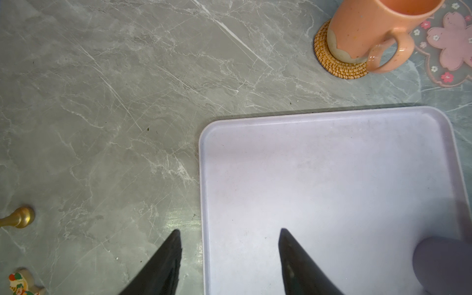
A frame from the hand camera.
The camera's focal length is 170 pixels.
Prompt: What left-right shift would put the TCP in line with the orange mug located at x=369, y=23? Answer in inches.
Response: 6.5 in to the right.

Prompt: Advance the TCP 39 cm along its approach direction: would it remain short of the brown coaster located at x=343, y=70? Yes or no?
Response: No.

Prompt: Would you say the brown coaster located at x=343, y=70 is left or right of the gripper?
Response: Right.

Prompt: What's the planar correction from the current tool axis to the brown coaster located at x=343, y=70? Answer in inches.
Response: 7.2 in to the right, 2.7 in up.

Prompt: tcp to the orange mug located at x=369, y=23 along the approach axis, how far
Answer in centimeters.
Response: 17.4 cm.

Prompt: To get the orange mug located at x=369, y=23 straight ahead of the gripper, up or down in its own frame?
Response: Up.

